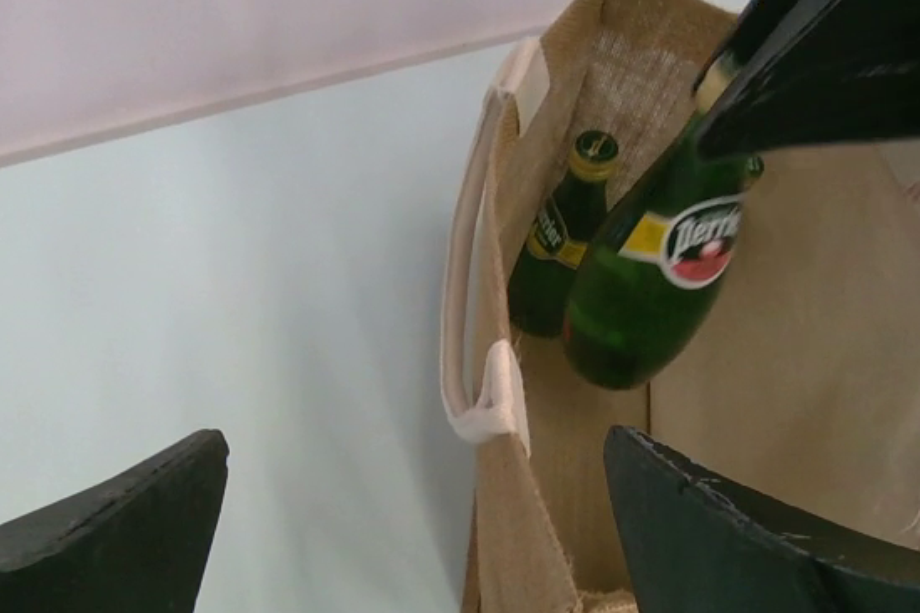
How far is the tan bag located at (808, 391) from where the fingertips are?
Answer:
Roughly 320 mm.
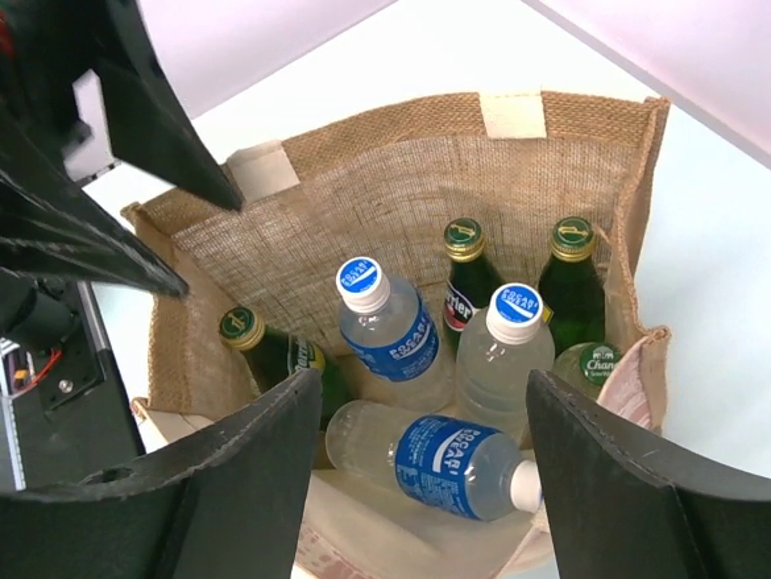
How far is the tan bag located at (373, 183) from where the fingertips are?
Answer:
Roughly 244 mm.
